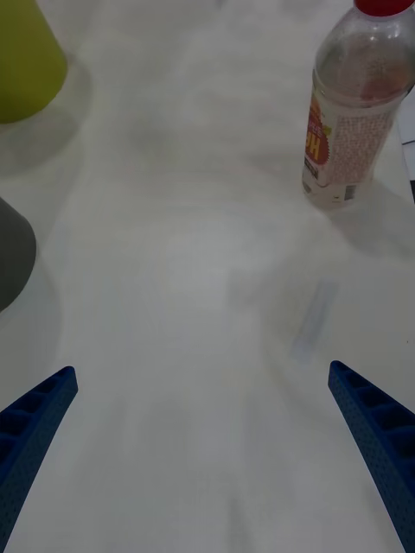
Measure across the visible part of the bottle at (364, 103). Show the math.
True size: about 6.0 cm
Edges: (310, 98), (399, 107)
Apparent size = sqrt((399 - 310)^2 + (107 - 98)^2) = 89 px
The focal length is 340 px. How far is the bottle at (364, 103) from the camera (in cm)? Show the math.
Depth = focal length * true size / apparent size = 340 * 6.0 / 89 = 22.9 cm
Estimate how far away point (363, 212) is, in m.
0.345
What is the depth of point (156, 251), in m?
0.383
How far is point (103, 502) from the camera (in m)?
0.319
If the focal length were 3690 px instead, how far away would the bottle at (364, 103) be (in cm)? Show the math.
Depth = focal length * true size / apparent size = 3690 * 6.0 / 89 = 248.8 cm
